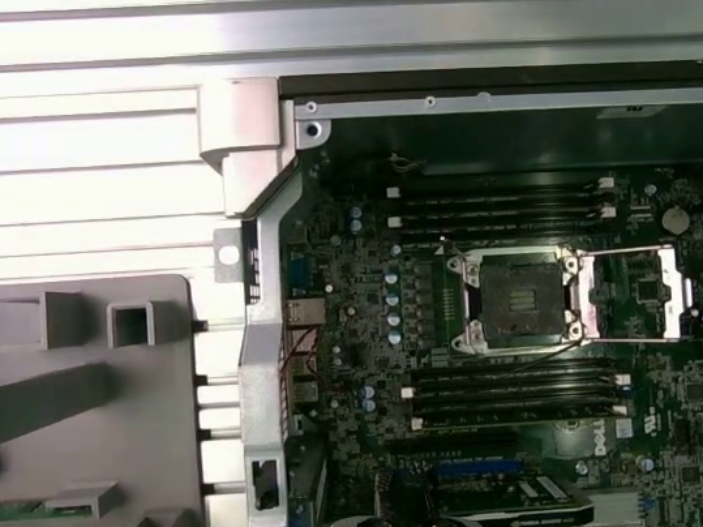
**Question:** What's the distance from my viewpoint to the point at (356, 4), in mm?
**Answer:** Approximately 397 mm

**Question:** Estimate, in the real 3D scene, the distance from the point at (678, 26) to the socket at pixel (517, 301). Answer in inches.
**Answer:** Approximately 9.8 in

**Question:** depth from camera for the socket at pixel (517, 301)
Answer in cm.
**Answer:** Approximately 35.8 cm

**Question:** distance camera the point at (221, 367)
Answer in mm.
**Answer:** Approximately 380 mm

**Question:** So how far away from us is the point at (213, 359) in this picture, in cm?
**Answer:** Approximately 38.1 cm

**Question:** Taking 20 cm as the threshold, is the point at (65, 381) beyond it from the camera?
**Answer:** Yes

